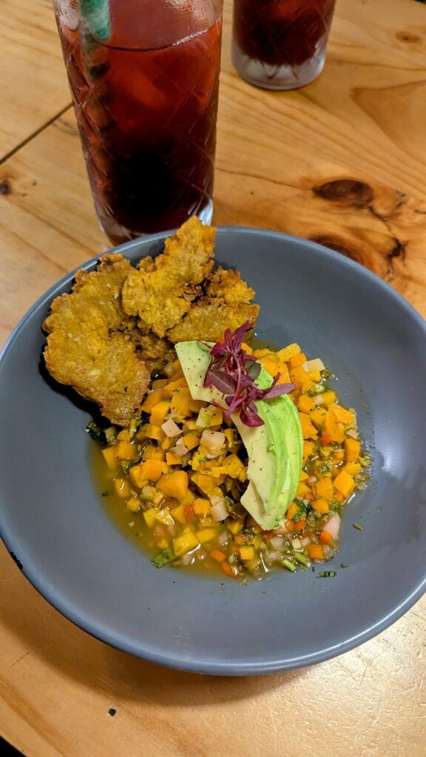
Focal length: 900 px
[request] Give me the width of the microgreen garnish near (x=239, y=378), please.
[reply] Just about 35 millimeters.
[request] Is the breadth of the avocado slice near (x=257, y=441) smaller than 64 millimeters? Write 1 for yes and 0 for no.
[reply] 1
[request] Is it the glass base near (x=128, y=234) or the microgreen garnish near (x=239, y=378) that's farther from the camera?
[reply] The glass base is the more distant one.
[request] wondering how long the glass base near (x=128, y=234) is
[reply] Estimated 63 millimeters.
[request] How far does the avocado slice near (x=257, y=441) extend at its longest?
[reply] Roughly 87 millimeters.
